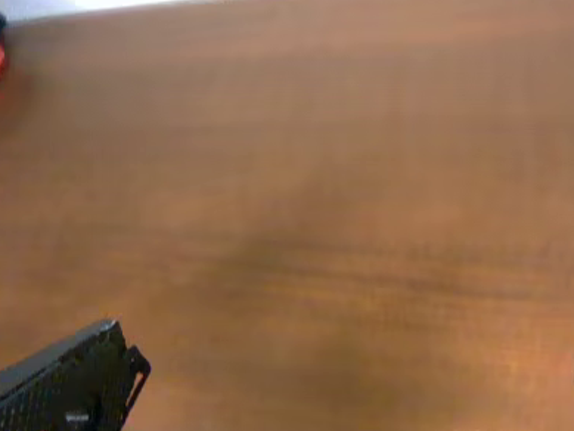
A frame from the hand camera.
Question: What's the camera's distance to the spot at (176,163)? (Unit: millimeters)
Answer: The spot at (176,163) sits about 417 millimeters away.

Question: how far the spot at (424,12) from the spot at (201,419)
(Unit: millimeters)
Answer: I'd say 409 millimeters.

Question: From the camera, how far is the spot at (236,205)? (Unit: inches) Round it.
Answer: It's about 14 inches away.

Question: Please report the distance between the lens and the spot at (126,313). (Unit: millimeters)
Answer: That's 326 millimeters.

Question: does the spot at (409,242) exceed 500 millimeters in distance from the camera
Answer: nope

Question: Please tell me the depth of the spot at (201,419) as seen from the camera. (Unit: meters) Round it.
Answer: It's 0.26 meters away.

